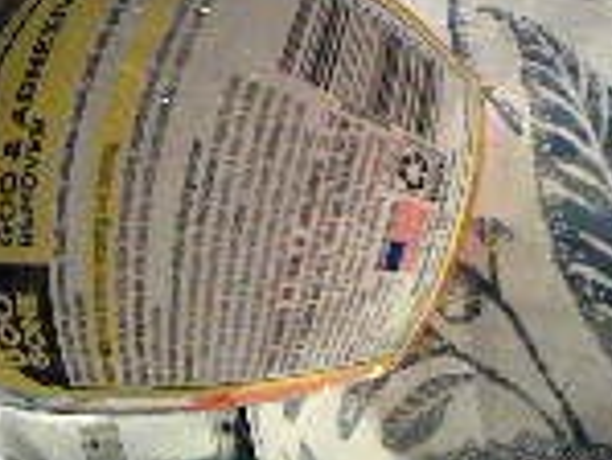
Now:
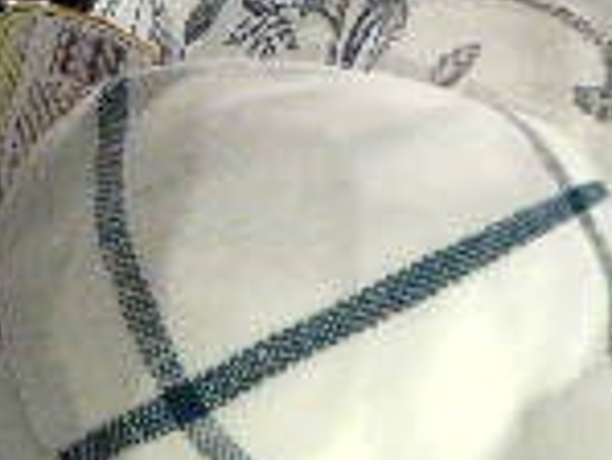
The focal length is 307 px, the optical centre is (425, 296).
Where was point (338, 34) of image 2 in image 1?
out of view
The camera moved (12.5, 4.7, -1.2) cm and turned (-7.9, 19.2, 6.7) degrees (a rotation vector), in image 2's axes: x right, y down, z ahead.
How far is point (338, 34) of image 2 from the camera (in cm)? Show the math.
Same point in image 1: out of view, so can't triangulate
Depth by eye ≈ 6.7 cm
